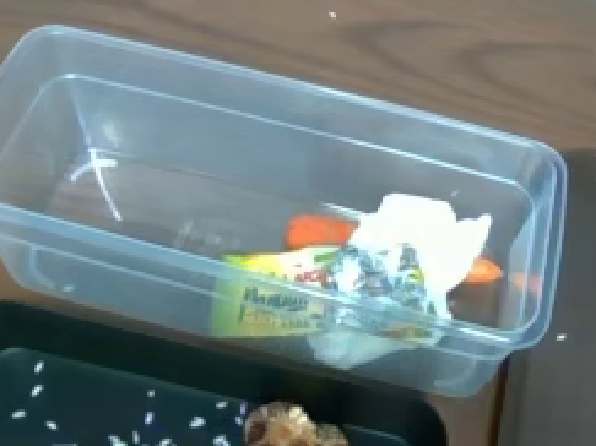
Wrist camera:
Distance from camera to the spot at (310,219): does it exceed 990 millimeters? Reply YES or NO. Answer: NO
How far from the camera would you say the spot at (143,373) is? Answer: The range from the camera to the spot at (143,373) is 459 millimeters.
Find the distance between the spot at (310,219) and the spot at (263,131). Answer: Taking depth into account, the spot at (310,219) and the spot at (263,131) are 61 millimeters apart.
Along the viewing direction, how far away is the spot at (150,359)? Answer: The camera sees the spot at (150,359) at a depth of 452 millimeters.
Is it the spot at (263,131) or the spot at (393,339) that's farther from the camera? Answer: Between the spot at (263,131) and the spot at (393,339), the more distant from the lens is the spot at (263,131).
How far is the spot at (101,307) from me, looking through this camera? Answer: The depth at the spot at (101,307) is 480 millimeters.
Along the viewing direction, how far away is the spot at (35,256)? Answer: The spot at (35,256) lies at roughly 445 millimeters from the camera.
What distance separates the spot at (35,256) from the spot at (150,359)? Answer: distance from the spot at (35,256) to the spot at (150,359) is roughly 84 millimeters
